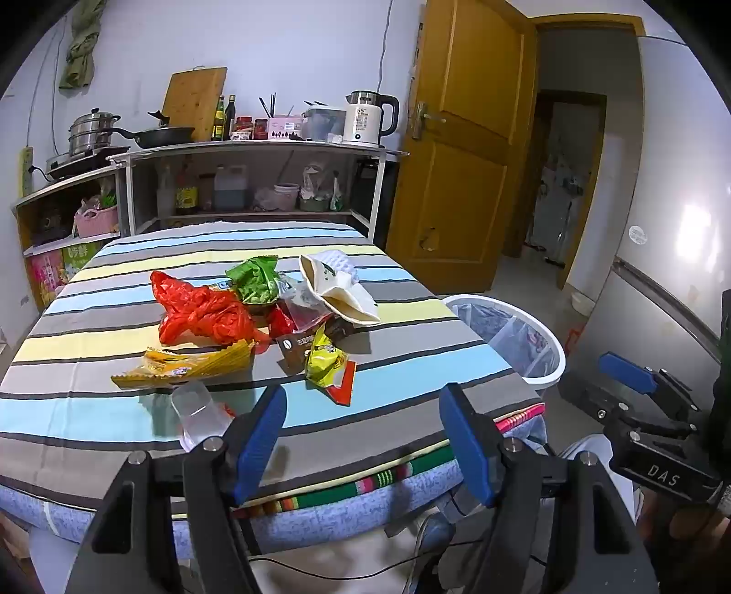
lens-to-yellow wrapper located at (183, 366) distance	0.13 meters.
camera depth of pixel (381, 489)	0.15 meters.
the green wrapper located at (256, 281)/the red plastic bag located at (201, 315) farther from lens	The green wrapper.
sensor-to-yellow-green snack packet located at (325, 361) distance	0.20 meters.
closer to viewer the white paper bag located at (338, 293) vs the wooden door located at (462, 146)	The white paper bag.
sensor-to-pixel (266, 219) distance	1.23 meters.
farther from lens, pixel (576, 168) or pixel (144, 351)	Pixel (576, 168).
